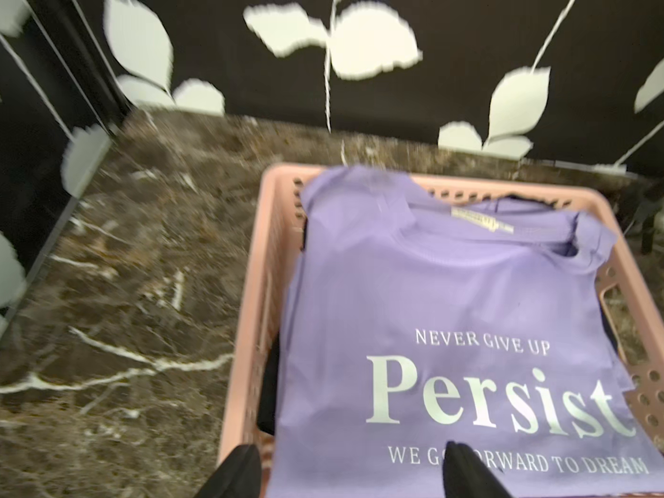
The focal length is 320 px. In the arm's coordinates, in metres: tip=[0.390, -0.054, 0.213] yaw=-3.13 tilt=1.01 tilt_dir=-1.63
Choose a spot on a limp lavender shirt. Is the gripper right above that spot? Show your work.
Limp lavender shirt: pixel (444, 295)
Going straight down, the gripper lands at: (331, 469)
Gap right in the picture ≈ 0.092 m
Gap up in the picture ≈ 0.120 m
Picture right, in the arm's axes = (cos(yaw), sin(yaw)) = (cos(-3.13), sin(-3.13)) = (-1.000, -0.012)
Picture up, in the arm's axes = (-sin(yaw), cos(yaw)) = (0.012, -1.000)
Move = gap right · picture right + gap up · picture up = 0.092 · (-1.000, -0.012) + 0.120 · (0.012, -1.000) = (-0.091, -0.121) m
Goal = tip + move = (0.390, -0.054) + (-0.091, -0.121) = (0.299, -0.175) m
Length of the move = √((-0.091)² + (-0.121)²) = 0.151 m
Lined up (within 0.02 m)? 0.151 ≥ 0.02, so no
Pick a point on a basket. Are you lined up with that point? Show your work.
Basket: pixel (662, 404)
Going straight down, the gripper lands at: (331, 469)
Gap right in the picture ≈ 0.258 m
Gap up in the picture ≈ 0.041 m
Picture right, in the arm's axes = (cos(yaw), sin(yaw)) = (cos(-3.13), sin(-3.13)) = (-1.000, -0.012)
Picture up, in the arm's axes = (-sin(yaw), cos(yaw)) = (0.012, -1.000)
Move = gap right · picture right + gap up · picture up = 0.258 · (-1.000, -0.012) + 0.041 · (0.012, -1.000) = (-0.258, -0.044) m
Goal = tip + move = (0.390, -0.054) + (-0.258, -0.044) = (0.132, -0.098) m
Length of the move = √((-0.258)² + (-0.044)²) = 0.262 m
Lined up (within 0.02 m)? 0.262 ≥ 0.02, so no
